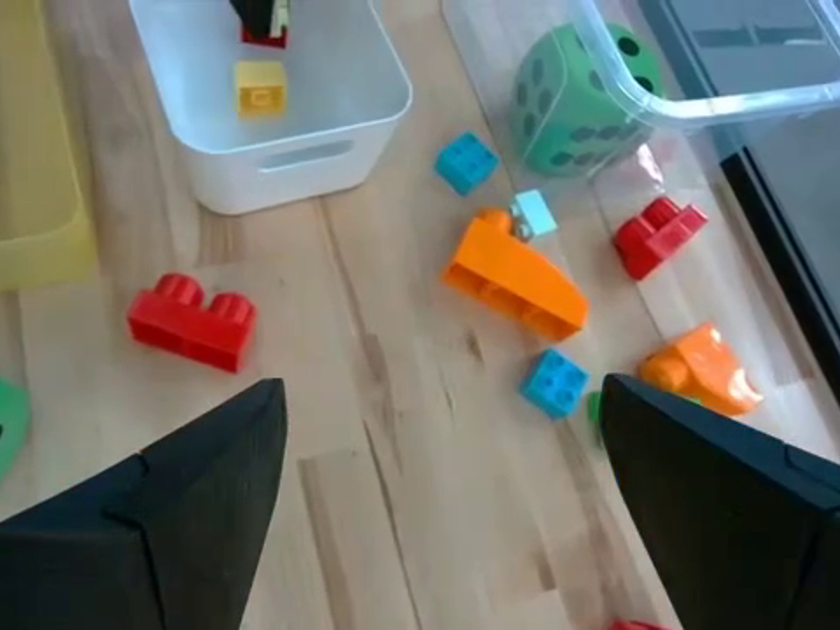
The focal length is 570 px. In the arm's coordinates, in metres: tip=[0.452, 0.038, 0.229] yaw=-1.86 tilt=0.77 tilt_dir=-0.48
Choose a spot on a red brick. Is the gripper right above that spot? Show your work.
Red brick: pixel (193, 322)
Going straight down, the gripper lands at: (348, 500)
Error right in the image ≈ -0.091 m
Error up in the image ≈ 0.087 m
Image right, in the arm's axes = (cos(yaw), sin(yaw)) = (cos(-1.86), sin(-1.86)) = (-0.285, -0.958)
Image up, in the arm's axes = (-sin(yaw), cos(yaw)) = (0.958, -0.285)
Move = error right × image right + error up × image up = -0.091 × (-0.285, -0.958) + 0.087 × (0.958, -0.285) = (0.109, 0.062) m
Goal = tip + move = (0.452, 0.038) + (0.109, 0.062) = (0.561, 0.100) m
Length of the move = √(0.109² + 0.062²) = 0.125 m
Lined up (within 0.02 m)? 0.125 ≥ 0.02, so no
